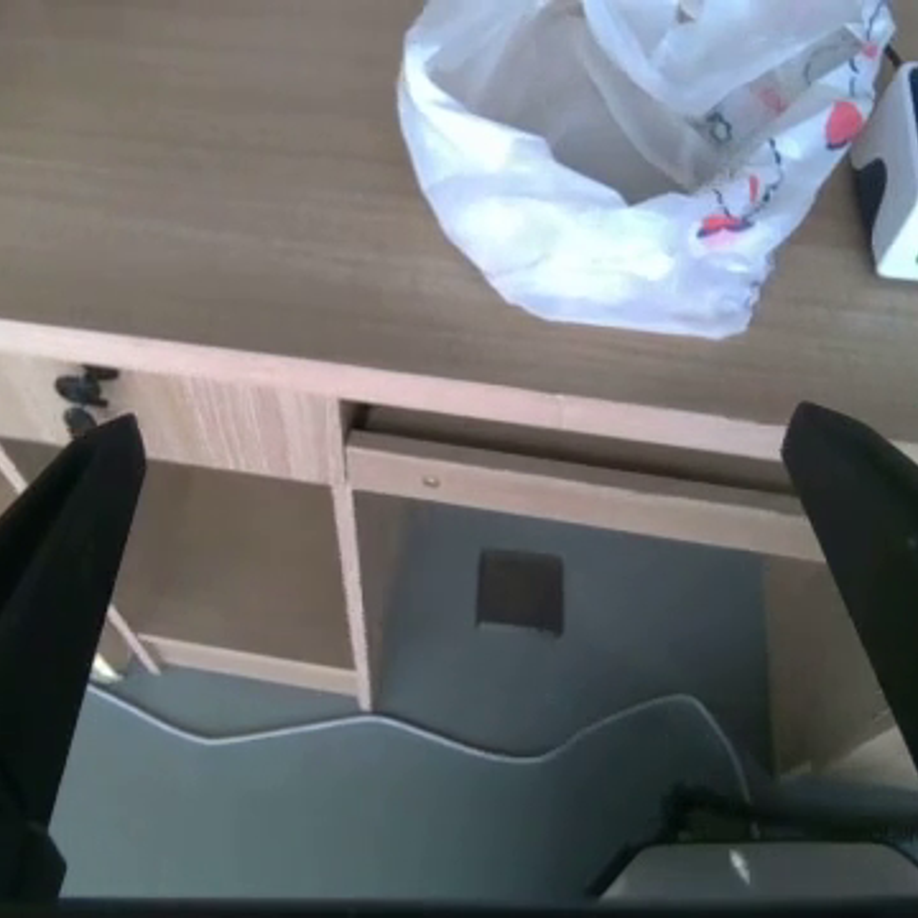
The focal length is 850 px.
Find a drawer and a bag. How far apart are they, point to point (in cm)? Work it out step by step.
Drawer: at (220, 424), depth ≈ 53.4 cm
Bag: at (628, 126), depth ≈ 53.9 cm
Difference in the image plane ≈ 32.2 cm
Depth difference = 53.9 - 53.4 = 0.5 cm
Total distance = √(difference in the image plane² + depth difference²) = √(32.2² + 0.5²) = 32.2 cm
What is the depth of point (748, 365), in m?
0.444
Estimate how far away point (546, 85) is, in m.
0.543
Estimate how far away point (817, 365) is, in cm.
44.4
